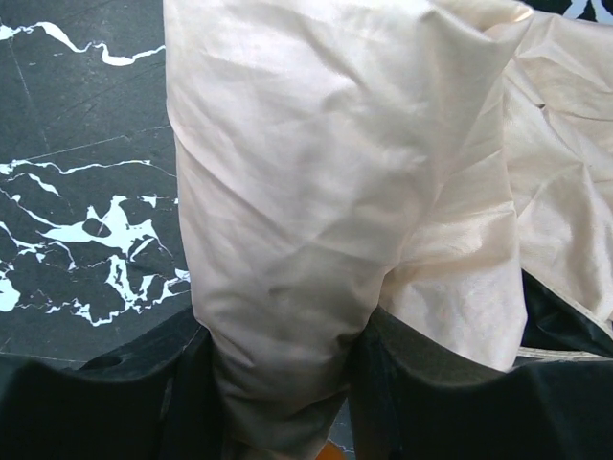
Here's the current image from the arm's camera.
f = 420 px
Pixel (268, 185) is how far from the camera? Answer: 0.083 m
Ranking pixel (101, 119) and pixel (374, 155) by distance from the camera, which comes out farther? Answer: pixel (101, 119)
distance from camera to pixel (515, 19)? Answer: 0.088 m
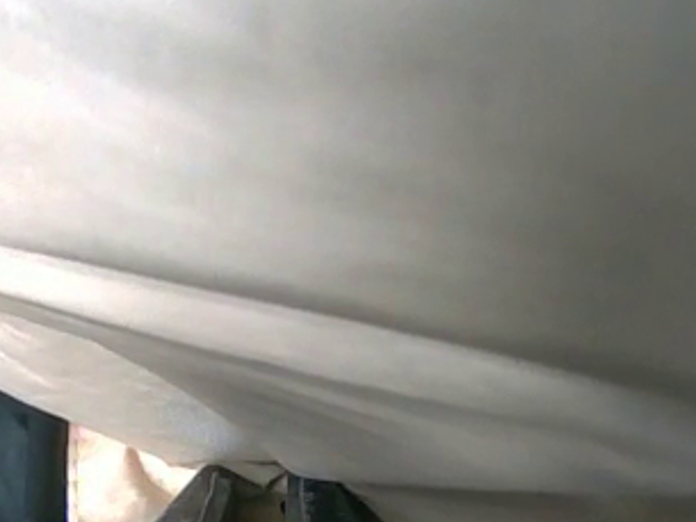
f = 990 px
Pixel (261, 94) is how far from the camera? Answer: 0.137 m
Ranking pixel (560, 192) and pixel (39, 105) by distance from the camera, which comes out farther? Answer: pixel (39, 105)
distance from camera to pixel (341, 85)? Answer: 0.132 m
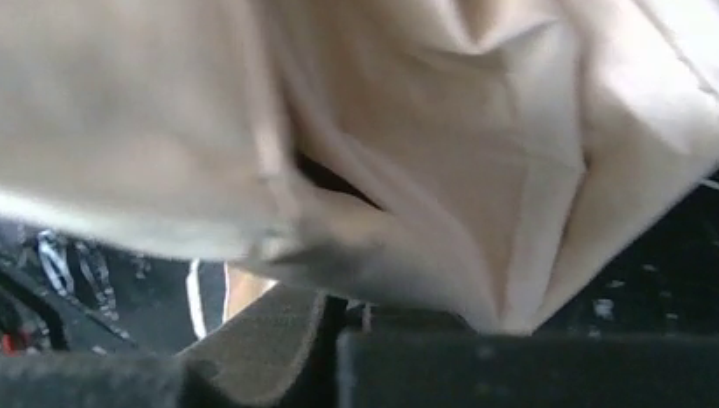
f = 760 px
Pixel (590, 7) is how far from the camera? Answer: 0.098 m
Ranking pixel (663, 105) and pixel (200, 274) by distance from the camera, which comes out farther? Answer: pixel (200, 274)
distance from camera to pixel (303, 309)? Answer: 0.096 m
